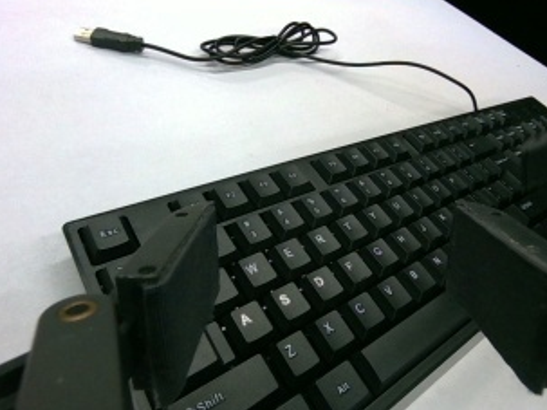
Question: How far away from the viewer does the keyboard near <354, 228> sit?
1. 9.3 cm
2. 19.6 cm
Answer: 2.

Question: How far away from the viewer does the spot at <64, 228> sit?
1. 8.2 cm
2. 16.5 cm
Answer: 2.

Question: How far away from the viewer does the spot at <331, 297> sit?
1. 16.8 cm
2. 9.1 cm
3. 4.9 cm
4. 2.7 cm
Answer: 1.

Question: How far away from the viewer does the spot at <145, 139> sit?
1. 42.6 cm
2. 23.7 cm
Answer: 2.

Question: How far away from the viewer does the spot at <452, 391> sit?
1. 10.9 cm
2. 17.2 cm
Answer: 2.

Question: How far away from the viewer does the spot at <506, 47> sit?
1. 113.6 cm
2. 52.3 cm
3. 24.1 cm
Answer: 2.

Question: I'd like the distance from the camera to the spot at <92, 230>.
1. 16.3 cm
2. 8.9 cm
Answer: 1.

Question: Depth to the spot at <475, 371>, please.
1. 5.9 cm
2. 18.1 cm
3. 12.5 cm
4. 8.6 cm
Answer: 2.

